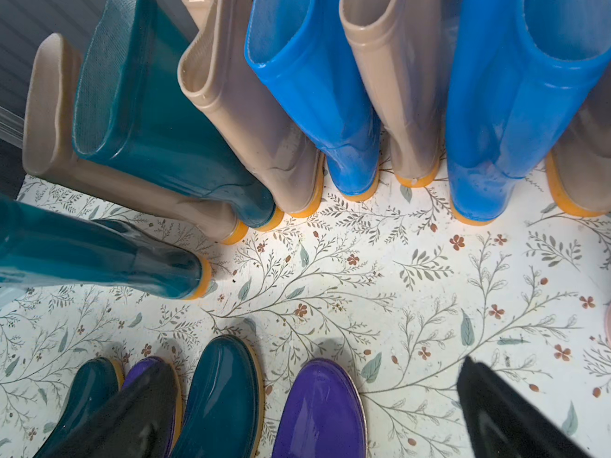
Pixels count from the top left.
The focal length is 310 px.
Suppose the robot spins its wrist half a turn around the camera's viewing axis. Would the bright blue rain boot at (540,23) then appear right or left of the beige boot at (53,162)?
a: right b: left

b

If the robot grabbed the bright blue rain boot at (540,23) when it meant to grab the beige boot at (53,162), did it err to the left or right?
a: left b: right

b

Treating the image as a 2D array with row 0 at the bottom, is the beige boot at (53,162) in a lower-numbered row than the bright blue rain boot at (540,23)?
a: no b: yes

b

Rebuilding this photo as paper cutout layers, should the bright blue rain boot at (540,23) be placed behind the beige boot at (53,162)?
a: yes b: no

b

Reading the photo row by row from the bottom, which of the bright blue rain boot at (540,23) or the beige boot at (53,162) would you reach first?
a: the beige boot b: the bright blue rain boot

a

